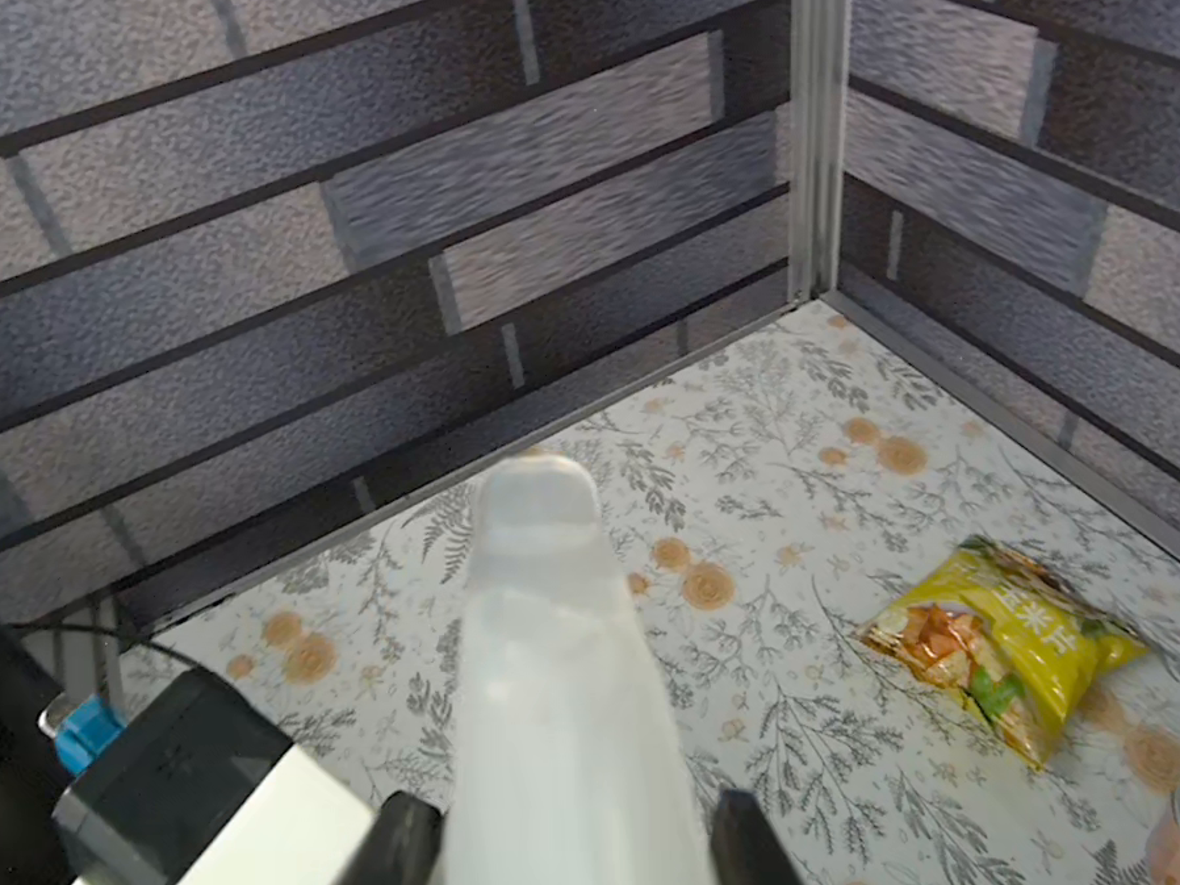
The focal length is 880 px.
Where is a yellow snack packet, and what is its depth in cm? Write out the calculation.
Position in the image: (991, 634)
Edge pixels: (963, 696), (1055, 576)
Span in the image = sqrt((1055 - 963)^2 + (696 - 576)^2) = 151 px
Real span: about 10.1 cm
Distance = focal length * real span / span in the image = 880 * 10.1 / 151 = 58.9 cm
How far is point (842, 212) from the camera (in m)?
0.89
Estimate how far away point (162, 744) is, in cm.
15.1
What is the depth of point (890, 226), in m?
0.84
